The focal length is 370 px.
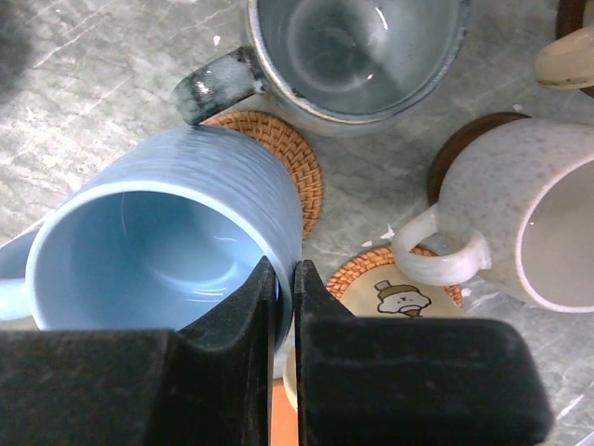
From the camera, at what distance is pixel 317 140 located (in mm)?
232

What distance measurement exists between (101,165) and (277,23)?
5.53 inches

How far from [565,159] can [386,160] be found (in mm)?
105

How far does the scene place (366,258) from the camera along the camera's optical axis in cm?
25.3

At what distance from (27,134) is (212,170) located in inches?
6.88

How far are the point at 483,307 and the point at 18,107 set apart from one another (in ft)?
1.128

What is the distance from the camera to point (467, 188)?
0.607 ft

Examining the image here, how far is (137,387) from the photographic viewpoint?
0.035 meters

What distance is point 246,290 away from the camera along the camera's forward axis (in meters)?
0.105

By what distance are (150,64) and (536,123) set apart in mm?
215

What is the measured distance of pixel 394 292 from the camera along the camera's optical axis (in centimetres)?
21.8

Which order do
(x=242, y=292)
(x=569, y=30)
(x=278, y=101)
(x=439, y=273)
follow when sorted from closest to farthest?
(x=242, y=292)
(x=278, y=101)
(x=439, y=273)
(x=569, y=30)

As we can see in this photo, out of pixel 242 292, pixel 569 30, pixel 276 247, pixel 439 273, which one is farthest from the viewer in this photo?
pixel 569 30

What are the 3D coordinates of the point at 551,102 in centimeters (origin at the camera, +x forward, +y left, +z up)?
(22.8, -16.3, 7.7)

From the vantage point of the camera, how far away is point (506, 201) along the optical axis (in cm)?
16.1

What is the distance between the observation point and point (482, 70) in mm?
220

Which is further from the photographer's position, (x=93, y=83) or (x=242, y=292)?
(x=93, y=83)

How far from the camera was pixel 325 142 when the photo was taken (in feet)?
0.765

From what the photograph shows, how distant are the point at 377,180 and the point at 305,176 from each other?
48mm

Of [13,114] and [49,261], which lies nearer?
[49,261]

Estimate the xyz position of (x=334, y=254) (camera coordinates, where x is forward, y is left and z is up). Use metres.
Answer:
(0.258, -0.027, -0.022)

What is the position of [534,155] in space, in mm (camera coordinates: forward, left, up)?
(159, -106, 30)

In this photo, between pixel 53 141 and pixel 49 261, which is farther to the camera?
pixel 53 141
